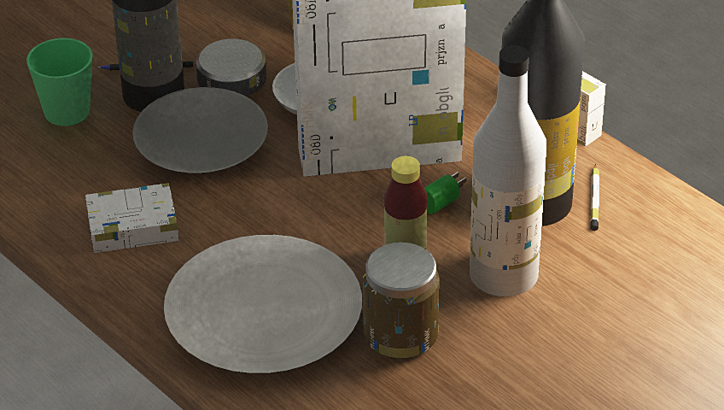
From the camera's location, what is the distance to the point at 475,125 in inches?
95.73

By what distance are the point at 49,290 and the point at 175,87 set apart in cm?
32.9

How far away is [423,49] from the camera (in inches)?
89.22

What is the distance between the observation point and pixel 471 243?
7.218 ft

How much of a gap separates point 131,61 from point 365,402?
56.2 centimetres

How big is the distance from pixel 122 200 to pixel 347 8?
1.111ft

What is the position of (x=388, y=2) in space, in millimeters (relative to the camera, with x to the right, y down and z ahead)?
(29, -221, 2217)

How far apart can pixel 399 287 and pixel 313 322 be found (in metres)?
0.144

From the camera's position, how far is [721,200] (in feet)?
10.950

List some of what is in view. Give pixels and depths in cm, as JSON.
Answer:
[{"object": "box", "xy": [131, 218], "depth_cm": 227.2}, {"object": "jar", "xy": [400, 300], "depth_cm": 208.5}]

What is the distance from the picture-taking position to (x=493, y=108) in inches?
82.14

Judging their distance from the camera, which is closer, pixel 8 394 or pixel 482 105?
pixel 482 105

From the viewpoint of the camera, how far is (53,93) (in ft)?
7.870

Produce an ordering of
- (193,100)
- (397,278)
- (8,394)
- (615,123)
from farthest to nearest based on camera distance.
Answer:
(615,123), (8,394), (193,100), (397,278)

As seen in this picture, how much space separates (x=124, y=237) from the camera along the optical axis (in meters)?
2.265

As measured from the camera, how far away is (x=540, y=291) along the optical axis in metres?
2.217

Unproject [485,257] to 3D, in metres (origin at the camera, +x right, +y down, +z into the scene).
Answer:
(0.132, 0.056, 2.184)

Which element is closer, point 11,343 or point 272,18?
point 272,18
